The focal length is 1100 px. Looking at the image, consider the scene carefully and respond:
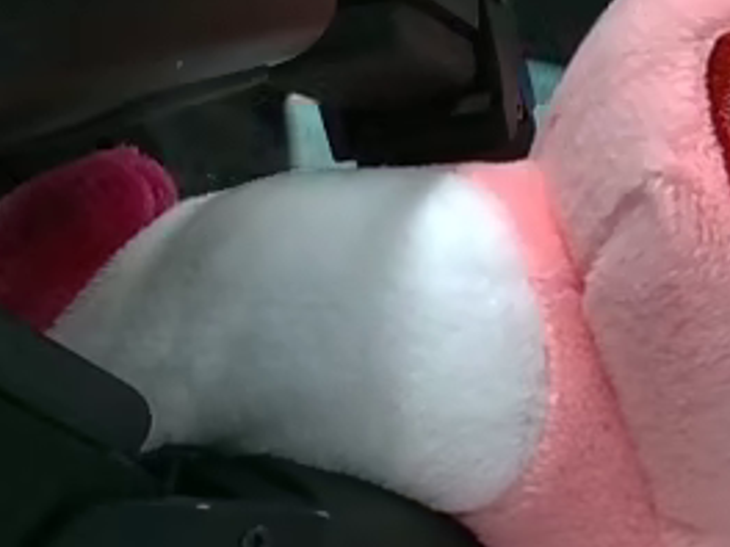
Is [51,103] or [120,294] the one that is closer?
[51,103]

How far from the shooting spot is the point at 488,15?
0.469ft

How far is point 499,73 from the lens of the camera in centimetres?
14.6

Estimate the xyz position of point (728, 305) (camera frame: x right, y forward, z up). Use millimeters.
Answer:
(33, 100, -3)

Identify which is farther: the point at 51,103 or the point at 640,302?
the point at 640,302

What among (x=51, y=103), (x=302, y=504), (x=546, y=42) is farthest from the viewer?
(x=546, y=42)

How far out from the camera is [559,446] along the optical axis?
11.1cm

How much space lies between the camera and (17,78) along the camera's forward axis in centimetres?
7.3

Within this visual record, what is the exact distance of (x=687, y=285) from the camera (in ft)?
0.337

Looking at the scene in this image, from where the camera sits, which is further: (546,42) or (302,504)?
(546,42)

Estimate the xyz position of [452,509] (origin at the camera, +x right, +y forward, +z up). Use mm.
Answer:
(9, 115, -25)

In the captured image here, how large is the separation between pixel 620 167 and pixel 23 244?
0.219ft

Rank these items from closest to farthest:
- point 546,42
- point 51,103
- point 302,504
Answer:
point 51,103 → point 302,504 → point 546,42

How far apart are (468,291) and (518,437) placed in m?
0.016

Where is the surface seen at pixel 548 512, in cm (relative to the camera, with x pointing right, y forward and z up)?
(1.9, 11.2, -2.5)

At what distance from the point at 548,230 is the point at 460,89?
0.120 ft

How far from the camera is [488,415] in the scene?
112 millimetres

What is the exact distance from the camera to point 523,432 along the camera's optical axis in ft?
0.367

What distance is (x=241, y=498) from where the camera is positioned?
10.4cm

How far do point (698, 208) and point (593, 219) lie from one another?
0.011 meters

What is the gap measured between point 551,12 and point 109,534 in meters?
0.614

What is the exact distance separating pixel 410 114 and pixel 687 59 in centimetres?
5.0

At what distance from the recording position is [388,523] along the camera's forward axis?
0.110 m
